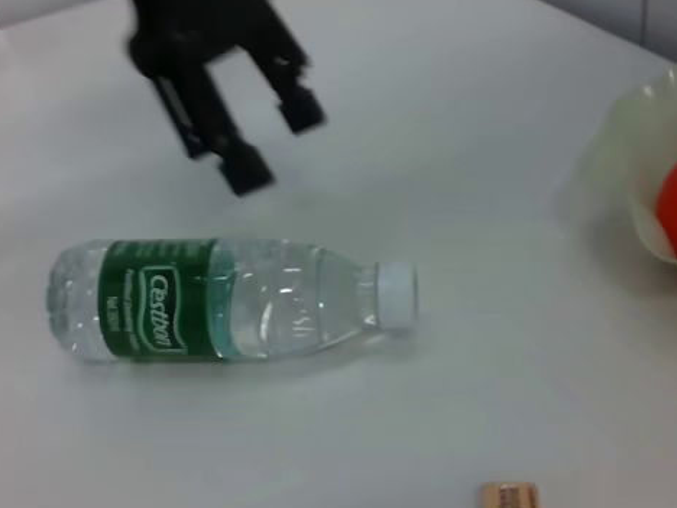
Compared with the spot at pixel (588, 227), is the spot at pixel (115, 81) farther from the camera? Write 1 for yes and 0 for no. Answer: 1
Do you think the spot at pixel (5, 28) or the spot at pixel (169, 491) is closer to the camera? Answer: The spot at pixel (169, 491).
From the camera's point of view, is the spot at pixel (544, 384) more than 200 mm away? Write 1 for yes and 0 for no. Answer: 1
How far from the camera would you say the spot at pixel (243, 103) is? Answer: 667 mm.
